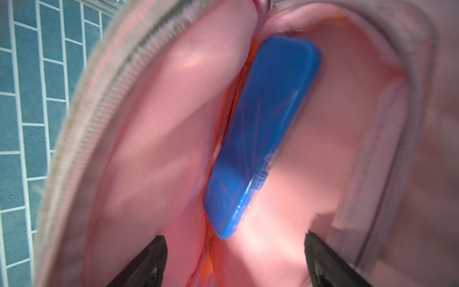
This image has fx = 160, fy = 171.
### How big is the sideways gap from the hand to the blue case at pixel (284, 69), and which way?
Right 4.0 cm.

### By how much should the gripper move forward to bring its tips level with the blue case at pixel (284, 69)?
Roughly 7.1 cm.

### Gripper frame: the blue case at pixel (284, 69)'s up/down offset from the tool axis?
Up 8.4 cm.

